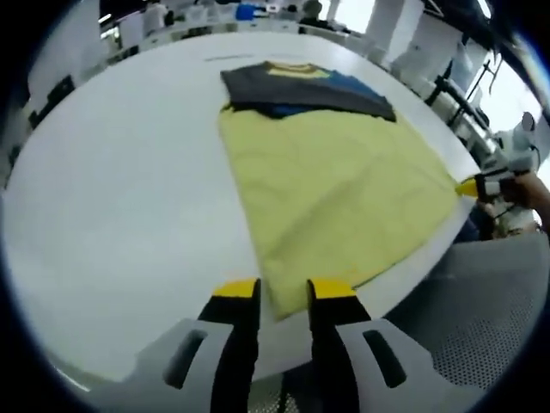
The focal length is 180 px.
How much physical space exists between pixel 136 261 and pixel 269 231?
118mm

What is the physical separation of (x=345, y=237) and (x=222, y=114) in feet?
0.665

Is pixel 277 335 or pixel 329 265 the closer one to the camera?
pixel 277 335

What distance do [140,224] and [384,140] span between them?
322mm

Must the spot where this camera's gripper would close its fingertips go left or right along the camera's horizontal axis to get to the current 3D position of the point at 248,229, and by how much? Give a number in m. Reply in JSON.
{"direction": "left", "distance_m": 0.023}

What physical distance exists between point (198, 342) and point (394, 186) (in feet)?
0.751

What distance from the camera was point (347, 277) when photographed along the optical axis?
0.428ft

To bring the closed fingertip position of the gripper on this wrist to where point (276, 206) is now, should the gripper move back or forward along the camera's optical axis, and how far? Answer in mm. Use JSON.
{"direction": "forward", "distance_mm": 29}

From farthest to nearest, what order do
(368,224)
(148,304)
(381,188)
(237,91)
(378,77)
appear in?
(378,77)
(237,91)
(381,188)
(368,224)
(148,304)

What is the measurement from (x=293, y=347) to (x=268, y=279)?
56mm

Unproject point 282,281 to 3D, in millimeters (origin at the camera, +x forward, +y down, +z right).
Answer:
(123, 57, 0)

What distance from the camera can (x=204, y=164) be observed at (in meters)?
0.165

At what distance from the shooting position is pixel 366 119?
25.7 cm

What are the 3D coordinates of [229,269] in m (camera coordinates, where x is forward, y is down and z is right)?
(0.122, 0.049, -0.037)

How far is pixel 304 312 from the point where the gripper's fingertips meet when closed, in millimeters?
36

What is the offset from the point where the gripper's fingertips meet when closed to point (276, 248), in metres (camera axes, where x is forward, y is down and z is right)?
(0.011, -0.016, -0.002)

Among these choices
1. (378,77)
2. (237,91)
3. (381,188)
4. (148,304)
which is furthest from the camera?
(378,77)

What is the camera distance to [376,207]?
0.551ft

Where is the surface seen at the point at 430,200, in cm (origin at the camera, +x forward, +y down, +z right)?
(19.0, -0.3, 20.7)

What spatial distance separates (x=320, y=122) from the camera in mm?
226

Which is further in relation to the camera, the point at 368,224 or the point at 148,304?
the point at 368,224

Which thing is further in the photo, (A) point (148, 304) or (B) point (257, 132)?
(B) point (257, 132)

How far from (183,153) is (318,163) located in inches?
5.65

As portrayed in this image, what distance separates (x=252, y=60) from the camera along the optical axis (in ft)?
1.118

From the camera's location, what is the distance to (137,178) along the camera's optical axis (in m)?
0.146

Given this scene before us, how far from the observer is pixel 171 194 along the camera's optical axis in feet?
0.472

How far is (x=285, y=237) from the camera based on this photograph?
140mm
